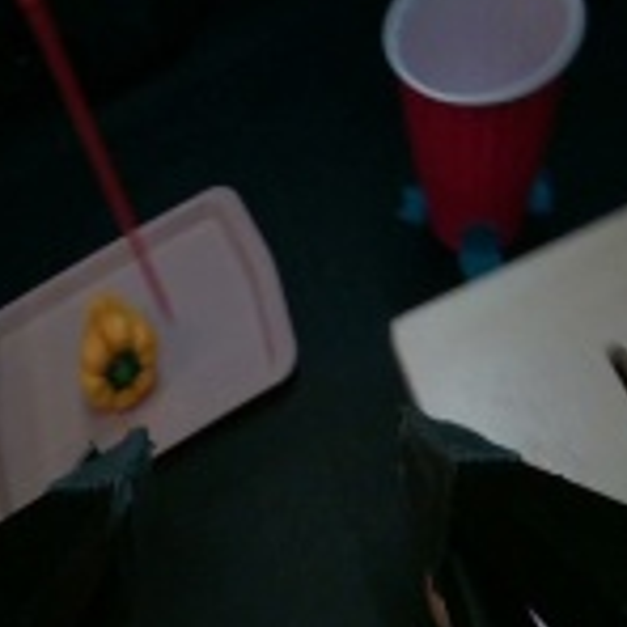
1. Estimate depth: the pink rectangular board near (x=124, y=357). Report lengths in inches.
approximately 16.1 in
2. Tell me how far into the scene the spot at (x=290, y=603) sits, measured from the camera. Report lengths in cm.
approximately 35.0 cm
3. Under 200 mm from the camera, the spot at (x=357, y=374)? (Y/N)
N
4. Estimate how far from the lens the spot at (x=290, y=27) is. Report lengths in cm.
approximately 61.0 cm
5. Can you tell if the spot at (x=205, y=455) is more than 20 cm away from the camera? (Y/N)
Y
